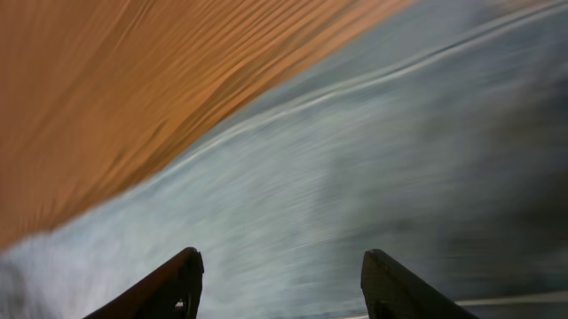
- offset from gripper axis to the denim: Right by 61 millimeters, up by 8 millimeters
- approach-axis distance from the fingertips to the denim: 70 millimeters
